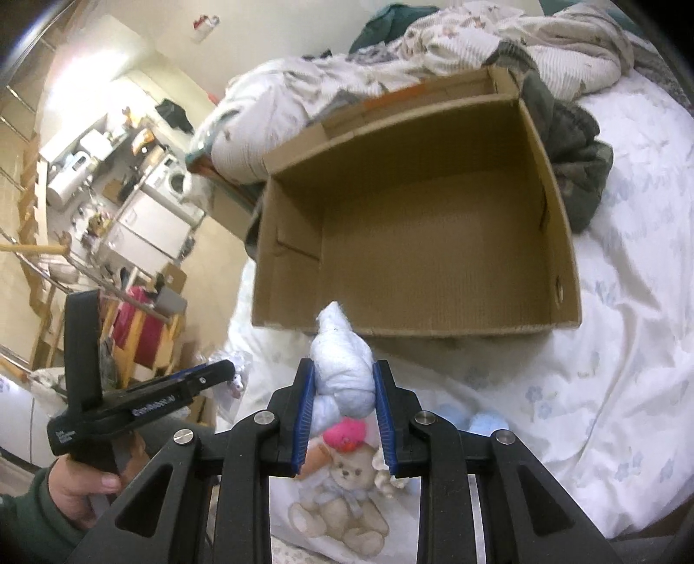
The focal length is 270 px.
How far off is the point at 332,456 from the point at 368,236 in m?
0.255

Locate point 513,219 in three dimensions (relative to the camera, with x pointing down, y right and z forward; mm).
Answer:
(-83, 171, 222)

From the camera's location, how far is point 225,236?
1.917 m

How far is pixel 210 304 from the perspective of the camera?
154.1 cm

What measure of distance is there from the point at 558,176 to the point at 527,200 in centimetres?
4.9

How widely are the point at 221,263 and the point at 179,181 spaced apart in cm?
161.2

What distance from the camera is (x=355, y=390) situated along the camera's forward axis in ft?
0.339

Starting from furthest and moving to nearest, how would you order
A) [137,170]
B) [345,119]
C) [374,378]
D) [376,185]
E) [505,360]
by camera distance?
1. [137,170]
2. [345,119]
3. [376,185]
4. [505,360]
5. [374,378]

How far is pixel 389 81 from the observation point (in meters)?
0.419

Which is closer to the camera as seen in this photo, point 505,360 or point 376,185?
point 505,360

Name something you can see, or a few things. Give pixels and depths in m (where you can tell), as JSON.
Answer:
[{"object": "white floral bedsheet", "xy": [607, 347]}, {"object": "white plush toy", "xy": [345, 369], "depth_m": 0.106}]

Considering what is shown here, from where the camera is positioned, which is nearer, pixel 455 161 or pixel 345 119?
pixel 455 161

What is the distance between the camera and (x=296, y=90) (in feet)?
1.787

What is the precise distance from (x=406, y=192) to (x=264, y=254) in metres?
0.182

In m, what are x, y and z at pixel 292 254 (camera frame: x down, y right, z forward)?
(-0.056, -0.063, 0.316)

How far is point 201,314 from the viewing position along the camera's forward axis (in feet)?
5.084

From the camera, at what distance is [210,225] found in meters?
2.320

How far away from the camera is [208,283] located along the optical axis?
170.0cm
